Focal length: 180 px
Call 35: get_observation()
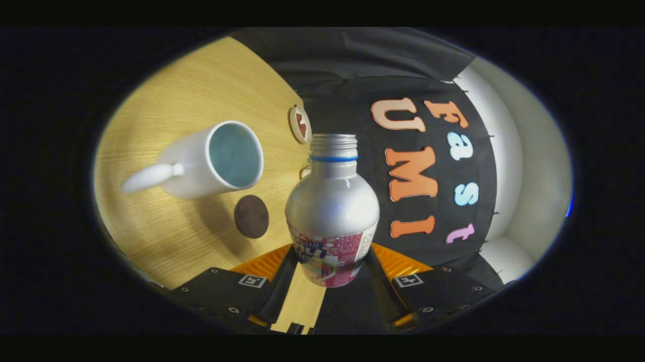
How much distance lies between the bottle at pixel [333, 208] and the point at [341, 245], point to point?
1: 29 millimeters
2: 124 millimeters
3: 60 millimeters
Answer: 1
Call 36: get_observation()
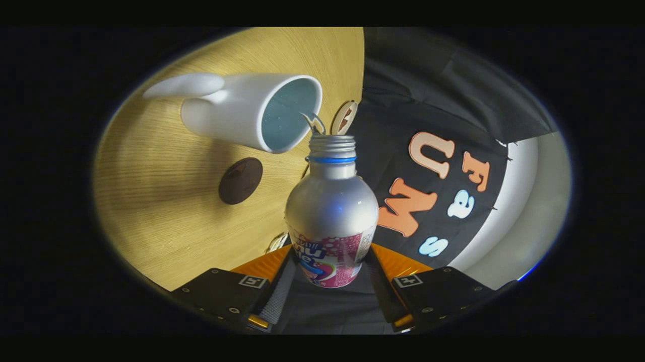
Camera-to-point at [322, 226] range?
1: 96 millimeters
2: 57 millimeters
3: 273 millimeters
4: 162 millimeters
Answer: 1
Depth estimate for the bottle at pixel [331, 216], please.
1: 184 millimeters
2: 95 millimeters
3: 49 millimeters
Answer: 2
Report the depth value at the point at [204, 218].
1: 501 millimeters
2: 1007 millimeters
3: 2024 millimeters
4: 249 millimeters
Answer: 4
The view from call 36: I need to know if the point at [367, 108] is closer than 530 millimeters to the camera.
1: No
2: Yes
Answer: 1
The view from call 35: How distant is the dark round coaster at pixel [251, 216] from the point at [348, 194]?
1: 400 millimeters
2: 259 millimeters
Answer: 2
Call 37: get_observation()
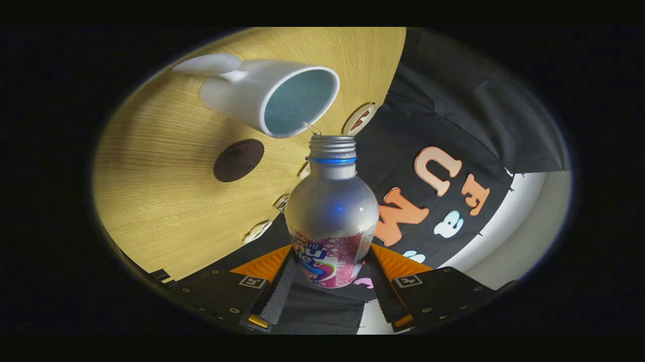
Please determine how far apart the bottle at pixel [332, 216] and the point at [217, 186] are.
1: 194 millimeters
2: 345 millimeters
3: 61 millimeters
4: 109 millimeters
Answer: 2
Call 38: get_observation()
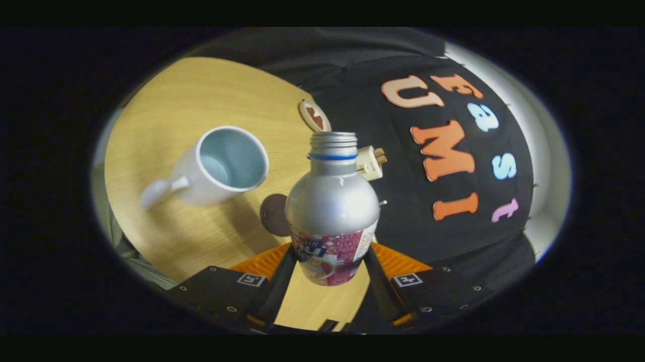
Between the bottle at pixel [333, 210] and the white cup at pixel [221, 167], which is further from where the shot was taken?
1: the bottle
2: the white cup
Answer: 2
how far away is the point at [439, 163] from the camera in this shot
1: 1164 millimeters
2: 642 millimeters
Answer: 2
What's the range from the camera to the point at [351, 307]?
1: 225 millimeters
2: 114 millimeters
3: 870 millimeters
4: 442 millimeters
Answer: 4
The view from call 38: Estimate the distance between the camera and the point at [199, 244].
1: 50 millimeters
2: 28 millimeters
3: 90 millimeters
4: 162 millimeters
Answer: 4
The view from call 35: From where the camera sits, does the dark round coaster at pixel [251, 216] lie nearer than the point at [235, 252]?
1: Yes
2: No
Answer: 2
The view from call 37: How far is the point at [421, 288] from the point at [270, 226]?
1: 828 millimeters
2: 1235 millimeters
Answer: 1
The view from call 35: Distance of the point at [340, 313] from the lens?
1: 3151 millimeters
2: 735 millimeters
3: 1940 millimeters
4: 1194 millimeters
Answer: 2
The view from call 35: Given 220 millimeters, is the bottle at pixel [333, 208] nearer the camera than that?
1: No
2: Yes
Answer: 2
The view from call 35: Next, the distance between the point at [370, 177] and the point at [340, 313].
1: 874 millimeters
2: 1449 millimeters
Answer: 1
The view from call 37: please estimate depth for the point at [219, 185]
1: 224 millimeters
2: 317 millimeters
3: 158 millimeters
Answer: 2
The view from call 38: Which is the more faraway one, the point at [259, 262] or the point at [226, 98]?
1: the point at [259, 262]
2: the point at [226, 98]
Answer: 2
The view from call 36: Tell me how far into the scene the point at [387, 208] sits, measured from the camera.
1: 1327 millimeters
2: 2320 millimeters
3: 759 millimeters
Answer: 3
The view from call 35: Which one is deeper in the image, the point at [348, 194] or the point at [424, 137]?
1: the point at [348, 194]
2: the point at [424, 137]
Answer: 2
